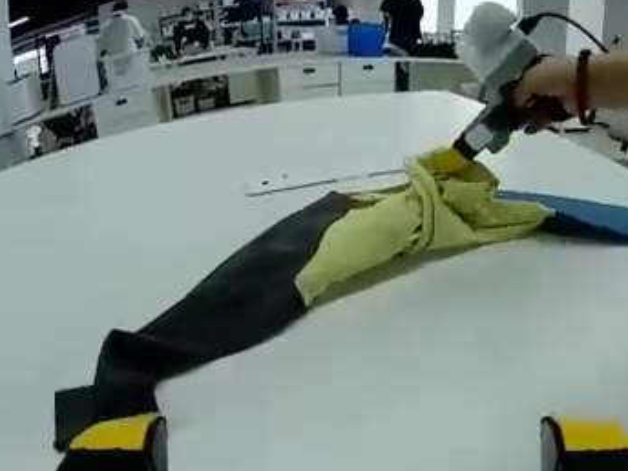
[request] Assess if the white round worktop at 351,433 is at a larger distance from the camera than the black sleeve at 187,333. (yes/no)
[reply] No.
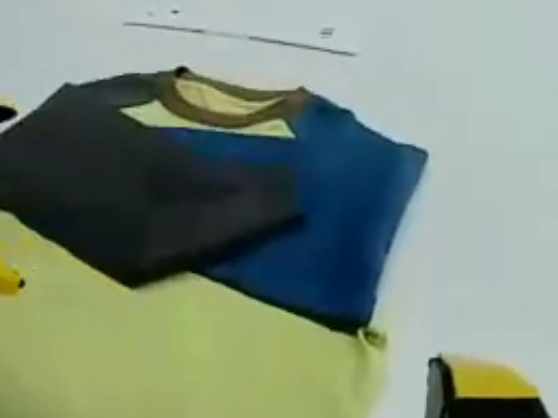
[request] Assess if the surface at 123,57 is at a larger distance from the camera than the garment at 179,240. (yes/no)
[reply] Yes.
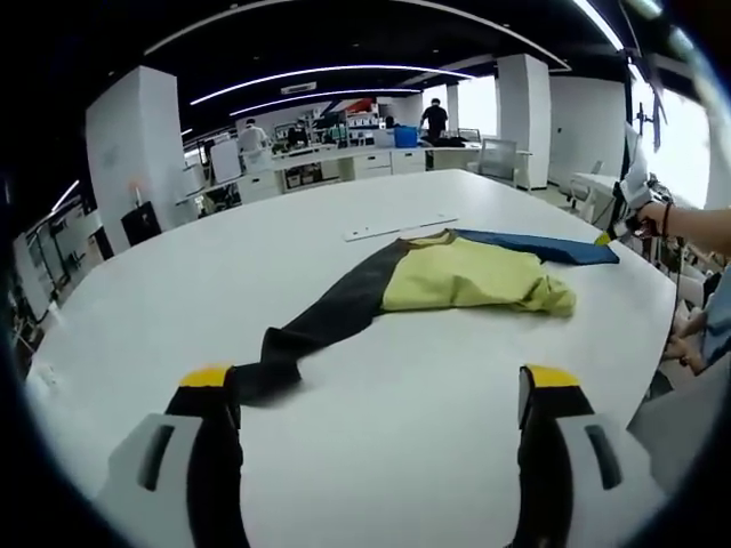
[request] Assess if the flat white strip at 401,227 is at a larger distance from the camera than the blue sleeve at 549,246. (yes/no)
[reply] Yes.
